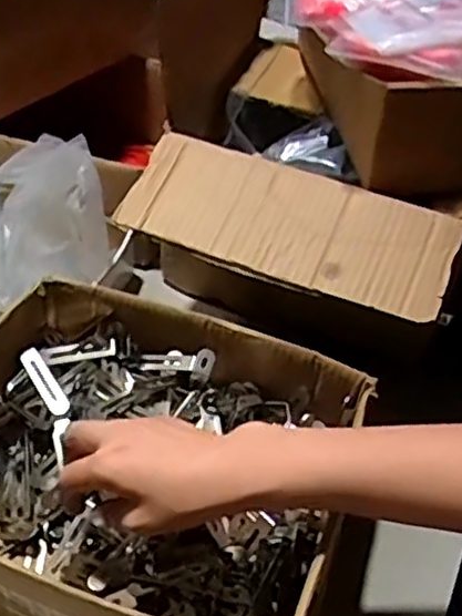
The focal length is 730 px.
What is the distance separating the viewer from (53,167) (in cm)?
70.4

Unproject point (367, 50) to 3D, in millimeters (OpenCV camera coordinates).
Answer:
(111, -207, 621)

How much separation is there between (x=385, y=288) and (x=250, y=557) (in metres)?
0.245

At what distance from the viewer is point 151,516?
0.459 m

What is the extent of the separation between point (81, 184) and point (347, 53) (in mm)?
261

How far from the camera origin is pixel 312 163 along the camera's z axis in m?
0.730

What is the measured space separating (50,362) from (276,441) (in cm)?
26.9

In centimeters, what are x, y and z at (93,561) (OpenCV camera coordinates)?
(-10.6, 19.6, 55.1)

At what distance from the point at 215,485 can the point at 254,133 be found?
0.493m

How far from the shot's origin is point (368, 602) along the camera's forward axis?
0.577 meters

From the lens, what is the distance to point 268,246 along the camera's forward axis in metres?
0.649

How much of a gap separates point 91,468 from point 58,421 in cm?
14.3

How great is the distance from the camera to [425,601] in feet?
1.918

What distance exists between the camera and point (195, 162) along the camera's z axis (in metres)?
0.678

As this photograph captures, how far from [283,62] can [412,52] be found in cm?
26.6

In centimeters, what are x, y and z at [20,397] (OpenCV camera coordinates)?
(-18.0, 7.7, 62.4)

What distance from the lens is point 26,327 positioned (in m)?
0.655

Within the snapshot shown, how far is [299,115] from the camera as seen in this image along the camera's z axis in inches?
31.56
